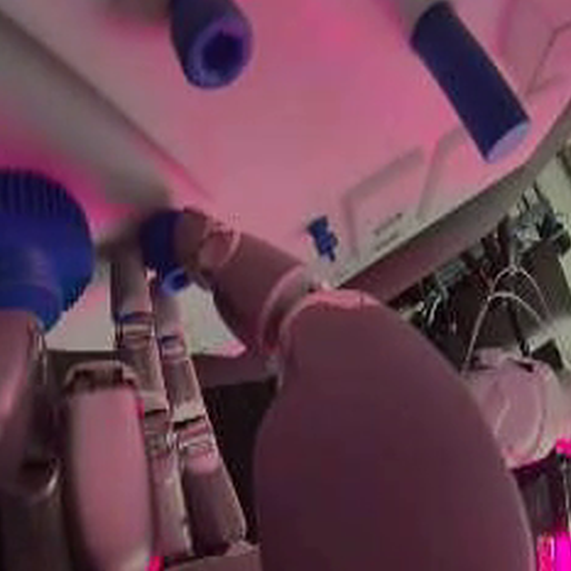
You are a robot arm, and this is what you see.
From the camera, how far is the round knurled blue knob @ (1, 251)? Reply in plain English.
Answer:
The distance between the lens and the round knurled blue knob @ (1, 251) is 70 mm.
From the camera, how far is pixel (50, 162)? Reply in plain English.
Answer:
Pixel (50, 162) is at a depth of 76 mm.
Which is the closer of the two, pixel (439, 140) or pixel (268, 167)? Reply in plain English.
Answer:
Out of pixel (439, 140) and pixel (268, 167), closest to the camera is pixel (268, 167).
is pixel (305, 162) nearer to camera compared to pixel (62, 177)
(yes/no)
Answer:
No
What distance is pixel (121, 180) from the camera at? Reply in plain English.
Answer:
The picture puts pixel (121, 180) at a depth of 98 mm.
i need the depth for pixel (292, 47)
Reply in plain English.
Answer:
From the lens, pixel (292, 47) is about 86 mm away.
